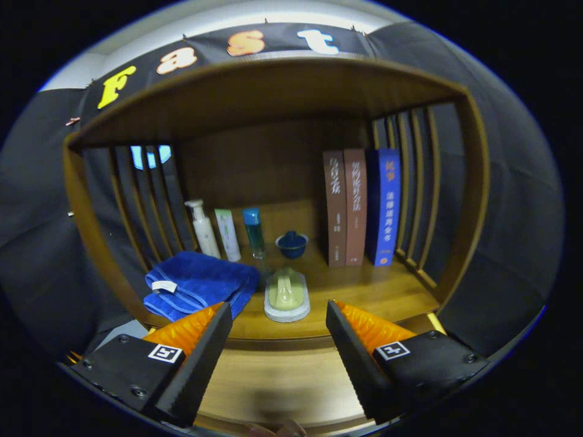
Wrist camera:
**What depth would a depth sensor at the camera report for the pale scrubbing brush near [286, 295]? Reply in plain English.**
The camera is 27.5 cm from the pale scrubbing brush near [286, 295].

**Could you estimate how far the spot at pixel [353, 87] is from the camera? Reply in plain English.**
The camera is 18.6 cm from the spot at pixel [353, 87].

**What's the camera depth reading for the blue-capped bottle near [254, 233]? Reply in plain English.**
It's roughly 44.9 cm from the lens.

**Give me the range from the camera to the white tube near [228, 234]. Reply in plain English.**
44.7 cm, roughly.

**I wonder if the small blue bowl near [291, 244] is further away from the camera than the countertop near [371, 291]. Write 1 for yes and 0 for no.**
1

